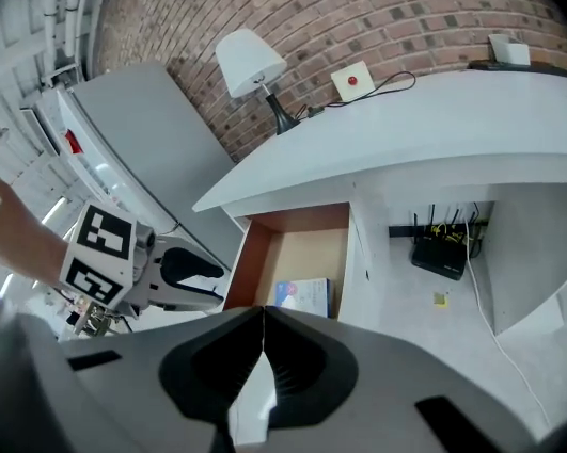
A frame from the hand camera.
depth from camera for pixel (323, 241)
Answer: Approximately 41.0 centimeters.
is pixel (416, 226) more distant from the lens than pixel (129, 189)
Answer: Yes.
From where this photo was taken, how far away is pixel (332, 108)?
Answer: Approximately 43.6 centimeters.
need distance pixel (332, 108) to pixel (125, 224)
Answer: Approximately 57.9 centimeters.
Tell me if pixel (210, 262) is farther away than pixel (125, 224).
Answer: Yes.
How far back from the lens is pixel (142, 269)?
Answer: Approximately 13.6 centimeters.
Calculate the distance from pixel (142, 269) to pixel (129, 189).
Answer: Approximately 60.6 centimeters.
